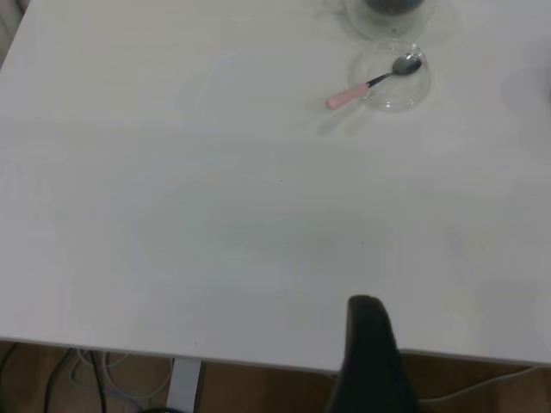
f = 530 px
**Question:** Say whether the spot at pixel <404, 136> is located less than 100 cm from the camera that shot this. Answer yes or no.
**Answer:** yes

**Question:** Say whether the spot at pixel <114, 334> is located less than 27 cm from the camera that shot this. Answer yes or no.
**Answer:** no

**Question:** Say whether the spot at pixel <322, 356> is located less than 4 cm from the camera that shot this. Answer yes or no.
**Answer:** no

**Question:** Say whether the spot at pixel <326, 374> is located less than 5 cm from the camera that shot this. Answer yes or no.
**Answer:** no

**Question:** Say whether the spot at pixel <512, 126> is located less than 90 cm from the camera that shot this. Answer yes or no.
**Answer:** yes

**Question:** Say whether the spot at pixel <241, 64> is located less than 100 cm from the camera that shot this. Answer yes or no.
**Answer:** yes

